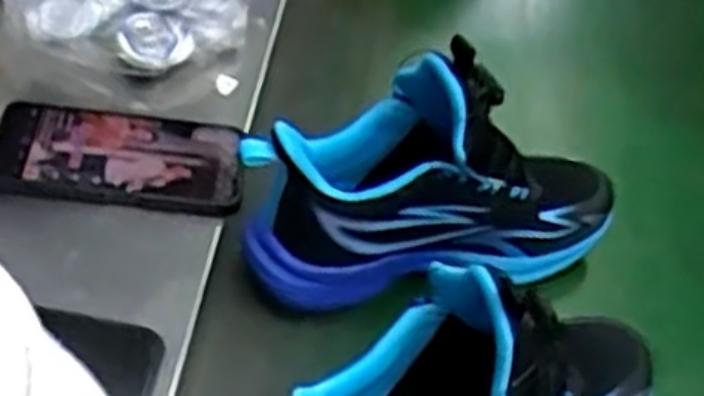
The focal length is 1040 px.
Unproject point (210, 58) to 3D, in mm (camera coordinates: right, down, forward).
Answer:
(-111, -109, 815)

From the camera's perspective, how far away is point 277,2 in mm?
880

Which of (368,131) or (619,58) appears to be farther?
(619,58)

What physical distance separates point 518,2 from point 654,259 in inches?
14.28

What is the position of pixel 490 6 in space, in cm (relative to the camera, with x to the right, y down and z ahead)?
(13.4, -18.6, 103.4)

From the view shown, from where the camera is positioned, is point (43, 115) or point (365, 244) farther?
point (43, 115)

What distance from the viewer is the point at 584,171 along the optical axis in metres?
0.737

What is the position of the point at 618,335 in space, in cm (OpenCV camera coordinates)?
(15.7, 8.2, 62.4)

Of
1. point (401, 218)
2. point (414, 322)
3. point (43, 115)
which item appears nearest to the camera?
point (414, 322)

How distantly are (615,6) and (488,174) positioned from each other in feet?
1.384

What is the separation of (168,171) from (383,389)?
0.748ft

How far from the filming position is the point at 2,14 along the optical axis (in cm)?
79.7

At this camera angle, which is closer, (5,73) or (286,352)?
(286,352)

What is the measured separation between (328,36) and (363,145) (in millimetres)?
333

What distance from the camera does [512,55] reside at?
3.390 ft

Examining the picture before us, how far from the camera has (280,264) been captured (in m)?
0.647

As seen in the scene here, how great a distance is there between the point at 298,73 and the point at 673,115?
33.3 cm

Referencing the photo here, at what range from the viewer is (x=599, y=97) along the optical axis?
3.095ft

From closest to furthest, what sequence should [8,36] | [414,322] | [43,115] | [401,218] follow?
[414,322] → [401,218] → [43,115] → [8,36]

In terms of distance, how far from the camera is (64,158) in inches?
27.39

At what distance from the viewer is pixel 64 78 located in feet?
2.558

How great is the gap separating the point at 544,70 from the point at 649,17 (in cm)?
10.4

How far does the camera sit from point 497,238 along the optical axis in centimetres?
67.3
